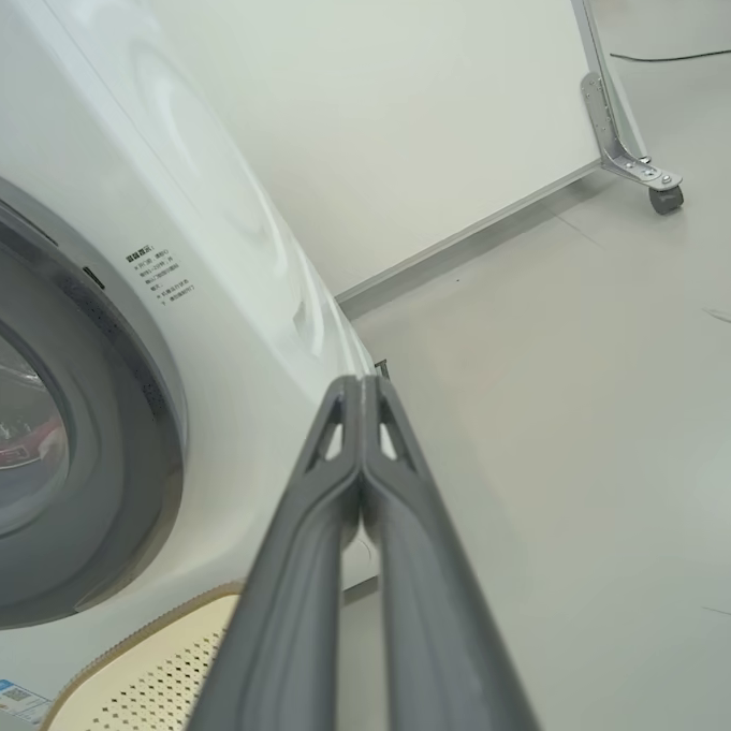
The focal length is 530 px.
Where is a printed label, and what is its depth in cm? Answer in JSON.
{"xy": [151, 260], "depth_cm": 36.2}
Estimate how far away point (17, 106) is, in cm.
30.5
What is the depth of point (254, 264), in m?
0.461
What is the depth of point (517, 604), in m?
0.502
